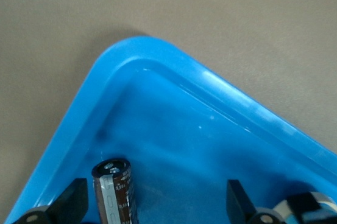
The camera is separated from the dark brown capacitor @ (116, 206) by 17.3 centimeters.
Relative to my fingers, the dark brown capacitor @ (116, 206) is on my left.
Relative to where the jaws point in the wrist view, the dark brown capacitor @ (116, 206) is 1.5 centimeters down.
